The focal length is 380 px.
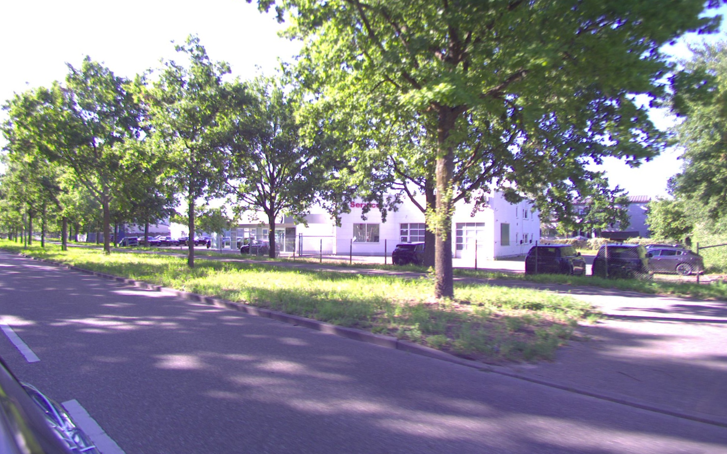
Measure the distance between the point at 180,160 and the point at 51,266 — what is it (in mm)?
11082

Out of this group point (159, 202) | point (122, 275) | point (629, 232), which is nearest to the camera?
point (122, 275)

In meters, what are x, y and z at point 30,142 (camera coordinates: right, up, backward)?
(-17.21, 4.24, -19.48)

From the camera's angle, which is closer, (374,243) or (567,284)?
(567,284)

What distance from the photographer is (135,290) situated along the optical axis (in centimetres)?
1070

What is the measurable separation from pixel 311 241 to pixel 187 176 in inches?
1161

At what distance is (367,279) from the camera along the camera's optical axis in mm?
11510

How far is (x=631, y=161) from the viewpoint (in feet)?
25.4

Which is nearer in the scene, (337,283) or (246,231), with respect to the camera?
(337,283)

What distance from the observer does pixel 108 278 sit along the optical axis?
537 inches

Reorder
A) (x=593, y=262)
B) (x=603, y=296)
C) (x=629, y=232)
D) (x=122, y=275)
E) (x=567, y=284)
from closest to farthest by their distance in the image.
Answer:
(x=603, y=296)
(x=567, y=284)
(x=122, y=275)
(x=593, y=262)
(x=629, y=232)

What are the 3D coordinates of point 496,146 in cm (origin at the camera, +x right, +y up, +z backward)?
(503, 295, -1447)

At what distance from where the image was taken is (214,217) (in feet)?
95.1

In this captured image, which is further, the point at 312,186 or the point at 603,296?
the point at 312,186

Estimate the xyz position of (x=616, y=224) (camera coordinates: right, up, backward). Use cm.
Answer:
(3722, 41, -5670)

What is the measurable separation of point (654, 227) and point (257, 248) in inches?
2014

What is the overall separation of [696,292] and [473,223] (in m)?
27.1

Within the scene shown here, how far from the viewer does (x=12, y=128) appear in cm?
2060

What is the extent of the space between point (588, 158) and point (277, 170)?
1772cm

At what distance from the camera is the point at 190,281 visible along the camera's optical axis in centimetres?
1130

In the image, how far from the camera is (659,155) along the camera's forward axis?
6464mm

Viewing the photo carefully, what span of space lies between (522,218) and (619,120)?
36659 millimetres

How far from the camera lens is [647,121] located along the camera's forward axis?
22.4ft
